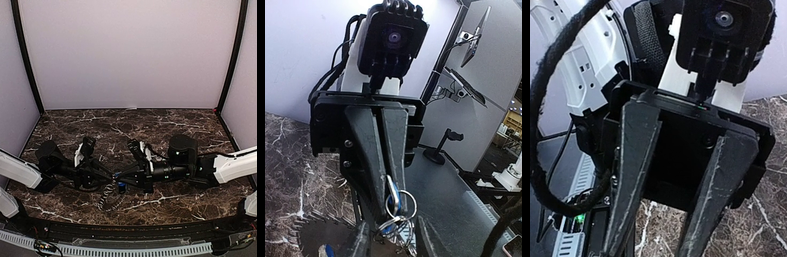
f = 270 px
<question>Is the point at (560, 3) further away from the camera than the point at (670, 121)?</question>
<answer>Yes</answer>
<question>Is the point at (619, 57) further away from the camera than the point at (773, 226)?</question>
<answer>No</answer>
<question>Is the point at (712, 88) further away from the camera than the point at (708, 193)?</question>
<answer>Yes</answer>
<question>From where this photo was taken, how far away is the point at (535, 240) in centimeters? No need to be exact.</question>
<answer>39</answer>
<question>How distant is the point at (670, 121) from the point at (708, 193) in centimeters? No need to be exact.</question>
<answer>5</answer>
